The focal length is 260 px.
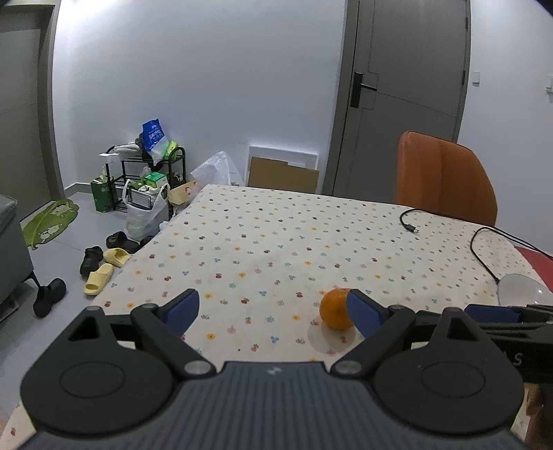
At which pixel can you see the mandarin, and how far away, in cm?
(334, 309), 21.2 cm

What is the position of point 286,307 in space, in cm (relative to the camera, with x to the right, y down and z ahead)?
(1.3, 7.5, 24.7)

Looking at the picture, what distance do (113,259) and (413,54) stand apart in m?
2.25

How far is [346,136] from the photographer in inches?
60.08

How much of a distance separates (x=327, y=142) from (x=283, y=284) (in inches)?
58.57

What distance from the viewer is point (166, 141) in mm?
1635

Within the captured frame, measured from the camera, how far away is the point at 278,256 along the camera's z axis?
0.32 metres

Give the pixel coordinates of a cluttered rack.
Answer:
(145, 173)

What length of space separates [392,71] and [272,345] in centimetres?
169.9

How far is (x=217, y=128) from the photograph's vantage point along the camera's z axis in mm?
1622

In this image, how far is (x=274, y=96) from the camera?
4.828 feet

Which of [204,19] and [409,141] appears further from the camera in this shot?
[204,19]

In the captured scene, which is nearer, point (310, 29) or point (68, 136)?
point (310, 29)

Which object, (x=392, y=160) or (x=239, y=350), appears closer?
(x=239, y=350)

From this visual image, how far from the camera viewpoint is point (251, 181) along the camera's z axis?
1702 mm

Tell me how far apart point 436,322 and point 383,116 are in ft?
5.48

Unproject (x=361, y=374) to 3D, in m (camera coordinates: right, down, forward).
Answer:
(0.023, 0.037, 0.057)

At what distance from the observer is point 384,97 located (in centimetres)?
135.8

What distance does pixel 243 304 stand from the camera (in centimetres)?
24.4
